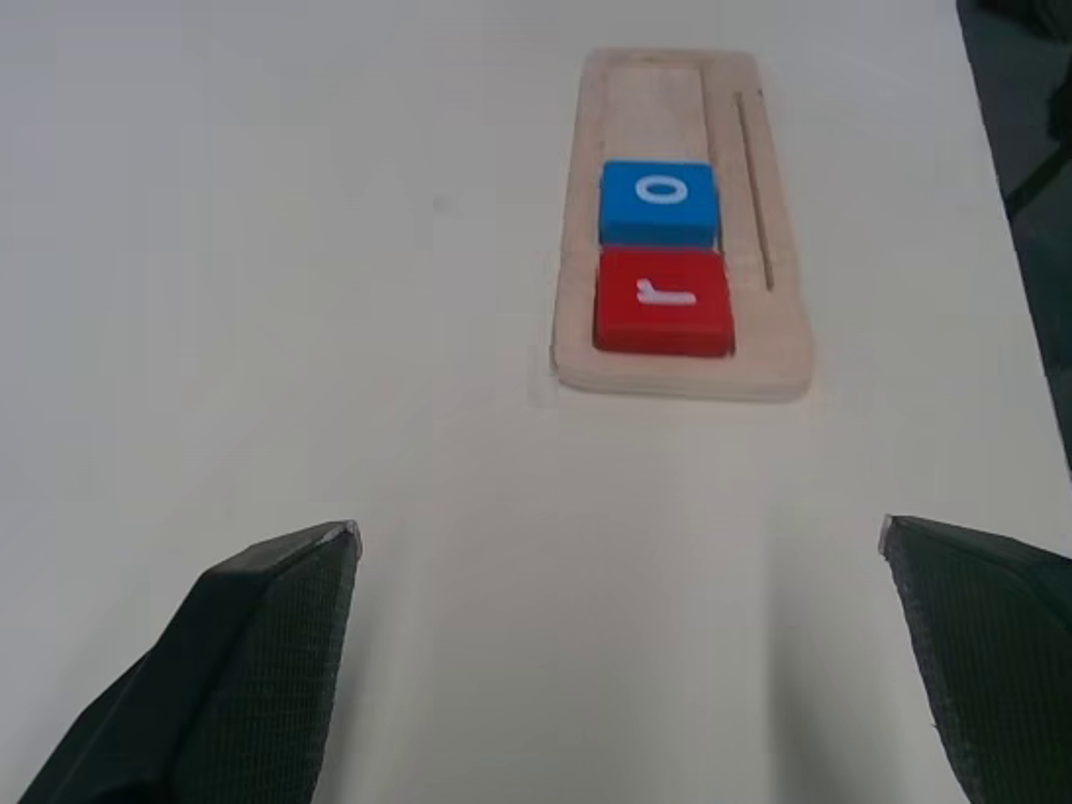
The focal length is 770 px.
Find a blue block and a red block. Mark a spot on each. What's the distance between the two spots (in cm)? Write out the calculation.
Blue block: at (657, 204), depth ≈ 20.0 cm
Red block: at (661, 299), depth ≈ 18.6 cm
Difference in the image plane ≈ 2.8 cm
Depth difference = 20.0 - 18.6 = 1.4 cm
Straight-line distance = √(difference in the image plane² + depth difference²) = √(2.8² + 1.4²) = 3.1 cm
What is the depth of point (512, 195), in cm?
23.0
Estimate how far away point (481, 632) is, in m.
0.15
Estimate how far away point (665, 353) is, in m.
0.18
